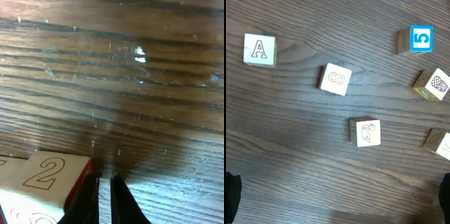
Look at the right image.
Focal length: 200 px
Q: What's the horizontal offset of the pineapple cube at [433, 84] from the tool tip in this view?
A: Right: 12.5 cm.
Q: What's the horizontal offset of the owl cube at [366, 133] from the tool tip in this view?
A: Right: 3.9 cm.
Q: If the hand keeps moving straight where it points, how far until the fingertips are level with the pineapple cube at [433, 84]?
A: 17.0 cm.
